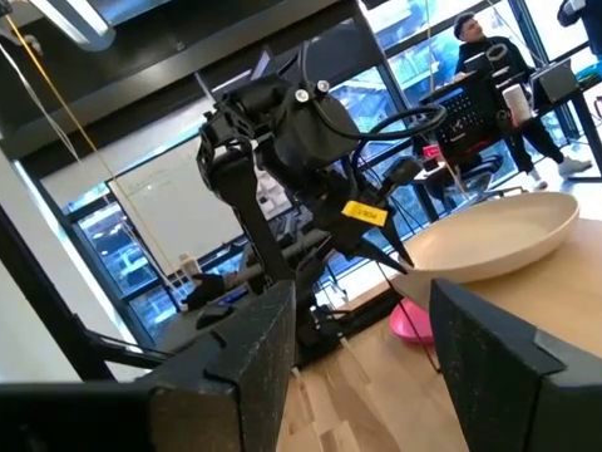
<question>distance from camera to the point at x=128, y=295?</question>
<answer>138.7 in</answer>
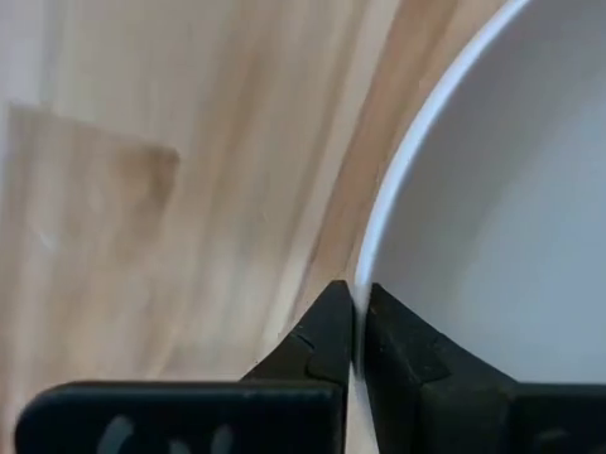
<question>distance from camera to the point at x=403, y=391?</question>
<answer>2.6 in</answer>
